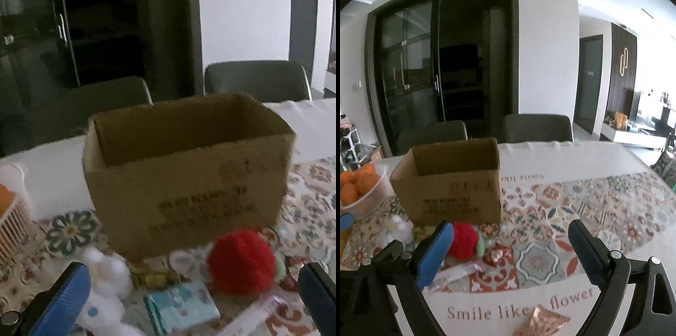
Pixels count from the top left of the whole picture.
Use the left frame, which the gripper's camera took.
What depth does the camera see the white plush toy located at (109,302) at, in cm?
24.6 cm.
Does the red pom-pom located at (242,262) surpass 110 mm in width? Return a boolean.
False
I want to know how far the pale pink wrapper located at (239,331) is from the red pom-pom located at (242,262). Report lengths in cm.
7.8 cm.
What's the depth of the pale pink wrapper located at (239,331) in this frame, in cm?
24.2 cm.
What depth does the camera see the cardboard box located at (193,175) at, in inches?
10.3 in.
